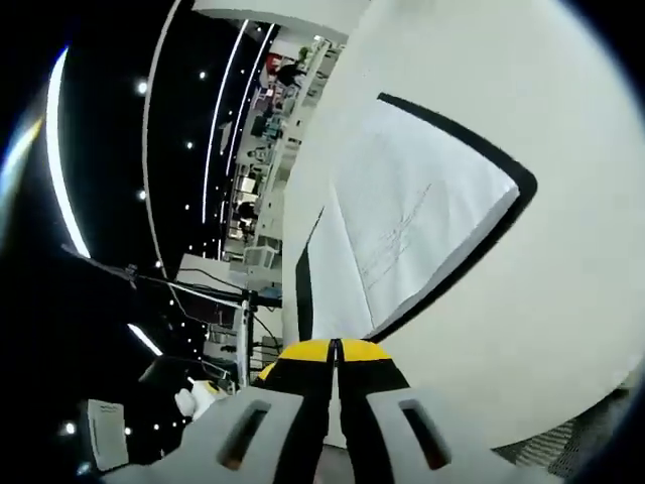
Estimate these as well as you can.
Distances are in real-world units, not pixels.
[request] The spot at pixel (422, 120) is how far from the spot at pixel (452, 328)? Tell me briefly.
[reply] Close to 0.212m.
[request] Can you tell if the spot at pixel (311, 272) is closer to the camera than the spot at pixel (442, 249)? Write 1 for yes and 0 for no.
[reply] 0
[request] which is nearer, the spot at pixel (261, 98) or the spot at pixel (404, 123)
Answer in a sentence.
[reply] The spot at pixel (404, 123) is closer.
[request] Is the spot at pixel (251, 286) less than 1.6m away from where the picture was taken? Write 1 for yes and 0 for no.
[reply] 0
